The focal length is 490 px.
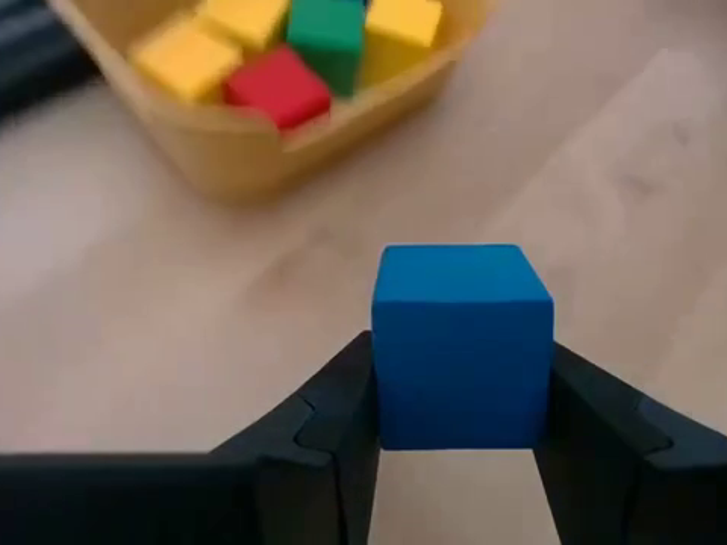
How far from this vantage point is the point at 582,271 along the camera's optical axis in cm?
20.4

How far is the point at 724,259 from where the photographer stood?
0.707 feet

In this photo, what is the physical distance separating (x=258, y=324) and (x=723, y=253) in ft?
0.698

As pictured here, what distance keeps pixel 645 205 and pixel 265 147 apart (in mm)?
178

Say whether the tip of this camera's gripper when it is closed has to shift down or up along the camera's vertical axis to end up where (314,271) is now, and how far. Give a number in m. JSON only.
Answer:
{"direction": "up", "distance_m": 0.020}

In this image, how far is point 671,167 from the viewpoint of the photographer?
235 millimetres

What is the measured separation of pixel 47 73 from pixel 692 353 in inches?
11.08

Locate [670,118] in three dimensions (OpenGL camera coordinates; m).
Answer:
(0.165, 0.083, -0.249)

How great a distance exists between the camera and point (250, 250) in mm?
190

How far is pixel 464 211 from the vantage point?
20.9 centimetres

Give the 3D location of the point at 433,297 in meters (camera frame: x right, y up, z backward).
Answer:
(0.012, -0.004, -0.080)

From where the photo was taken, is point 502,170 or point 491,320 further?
point 502,170

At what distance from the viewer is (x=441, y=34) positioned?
0.723ft

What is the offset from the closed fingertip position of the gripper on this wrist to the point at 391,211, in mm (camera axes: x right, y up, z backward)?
(-8, 46, -97)

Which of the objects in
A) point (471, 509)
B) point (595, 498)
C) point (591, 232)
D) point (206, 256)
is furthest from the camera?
point (591, 232)

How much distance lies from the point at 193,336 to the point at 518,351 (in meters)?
0.127

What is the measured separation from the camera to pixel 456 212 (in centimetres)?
20.9

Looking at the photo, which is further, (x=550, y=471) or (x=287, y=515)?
(x=550, y=471)

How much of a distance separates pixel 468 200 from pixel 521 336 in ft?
0.462

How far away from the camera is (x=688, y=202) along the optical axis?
22.7cm

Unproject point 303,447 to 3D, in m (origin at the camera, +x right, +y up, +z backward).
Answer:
(-0.007, -0.022, -0.061)

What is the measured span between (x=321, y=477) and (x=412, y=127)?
19.2 cm

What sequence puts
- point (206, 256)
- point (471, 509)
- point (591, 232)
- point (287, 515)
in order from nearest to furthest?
point (287, 515), point (471, 509), point (206, 256), point (591, 232)

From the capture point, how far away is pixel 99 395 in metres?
0.163

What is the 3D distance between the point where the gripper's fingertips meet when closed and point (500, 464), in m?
0.081

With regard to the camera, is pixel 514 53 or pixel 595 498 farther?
pixel 514 53

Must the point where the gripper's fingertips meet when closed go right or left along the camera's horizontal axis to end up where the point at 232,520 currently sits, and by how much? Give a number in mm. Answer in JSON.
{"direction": "left", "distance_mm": 29}
